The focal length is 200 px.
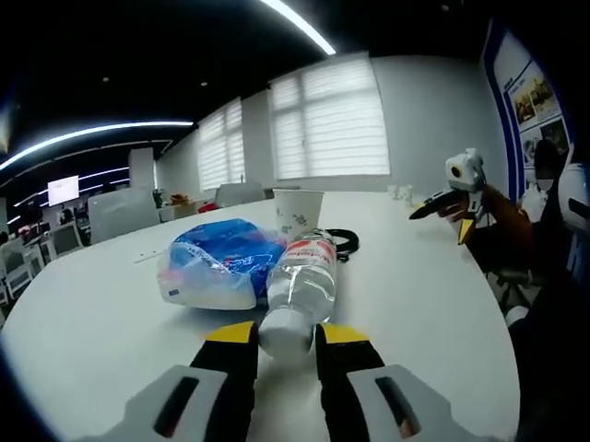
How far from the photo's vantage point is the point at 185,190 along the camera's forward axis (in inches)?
184.18

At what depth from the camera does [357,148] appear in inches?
86.85

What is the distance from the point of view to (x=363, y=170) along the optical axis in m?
2.251

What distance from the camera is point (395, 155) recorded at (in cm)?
196.2

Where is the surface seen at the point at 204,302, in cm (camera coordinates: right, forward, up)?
(-7.1, 13.8, -5.5)

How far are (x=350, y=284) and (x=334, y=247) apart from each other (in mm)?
49

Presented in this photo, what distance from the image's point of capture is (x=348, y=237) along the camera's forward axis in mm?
373

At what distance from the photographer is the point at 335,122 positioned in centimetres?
224.1

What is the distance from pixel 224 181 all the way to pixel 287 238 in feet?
12.612

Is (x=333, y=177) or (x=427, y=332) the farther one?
(x=333, y=177)

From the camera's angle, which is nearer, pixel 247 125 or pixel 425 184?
pixel 425 184

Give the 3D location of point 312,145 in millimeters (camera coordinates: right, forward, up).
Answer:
(256, 2529, 1218)

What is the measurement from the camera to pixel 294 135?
103.03 inches

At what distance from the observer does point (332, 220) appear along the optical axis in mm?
555

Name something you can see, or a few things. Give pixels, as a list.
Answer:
- counter [111, 313]

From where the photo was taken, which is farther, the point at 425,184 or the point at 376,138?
the point at 376,138

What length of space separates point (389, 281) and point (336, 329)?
15.1 cm

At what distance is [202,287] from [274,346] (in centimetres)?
7.5
